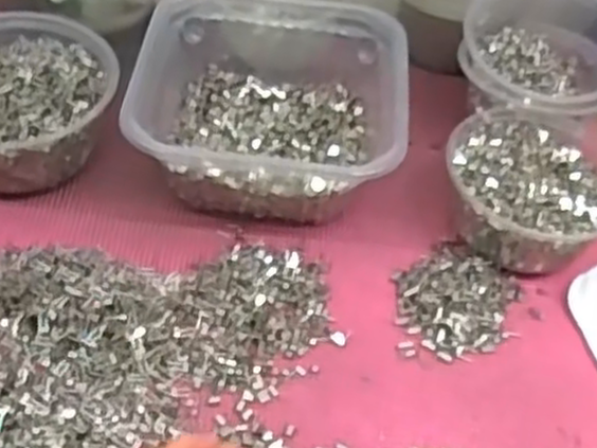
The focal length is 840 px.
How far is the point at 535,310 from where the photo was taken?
0.518 m

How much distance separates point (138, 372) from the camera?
18.06 inches

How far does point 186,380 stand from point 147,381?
0.070 ft

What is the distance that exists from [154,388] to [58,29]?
26.5cm

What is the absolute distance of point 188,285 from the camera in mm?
502

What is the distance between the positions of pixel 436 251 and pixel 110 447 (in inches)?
9.38

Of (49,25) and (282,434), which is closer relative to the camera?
(282,434)

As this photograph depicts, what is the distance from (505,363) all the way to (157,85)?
0.275 m

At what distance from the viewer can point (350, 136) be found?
579mm

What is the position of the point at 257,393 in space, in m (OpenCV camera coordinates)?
(-0.023, 0.094, 0.461)

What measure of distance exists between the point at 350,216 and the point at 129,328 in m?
0.170

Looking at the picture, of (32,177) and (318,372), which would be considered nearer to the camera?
(318,372)

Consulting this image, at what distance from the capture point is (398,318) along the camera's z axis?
1.656 ft

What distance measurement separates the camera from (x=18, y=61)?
0.543 metres

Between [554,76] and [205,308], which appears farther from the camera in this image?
[554,76]

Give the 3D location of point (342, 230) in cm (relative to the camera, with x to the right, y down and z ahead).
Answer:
(2.9, 0.4, 55.0)

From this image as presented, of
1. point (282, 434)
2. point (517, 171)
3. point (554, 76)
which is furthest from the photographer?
point (554, 76)

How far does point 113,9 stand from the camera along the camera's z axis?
63.5 centimetres

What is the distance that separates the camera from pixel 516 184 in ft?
1.701

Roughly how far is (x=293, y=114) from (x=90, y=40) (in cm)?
15.1

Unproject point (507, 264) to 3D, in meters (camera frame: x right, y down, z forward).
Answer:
(0.131, 0.025, 0.525)

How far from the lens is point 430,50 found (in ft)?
2.157

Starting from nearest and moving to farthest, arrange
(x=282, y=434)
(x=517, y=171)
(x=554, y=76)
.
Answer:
1. (x=282, y=434)
2. (x=517, y=171)
3. (x=554, y=76)
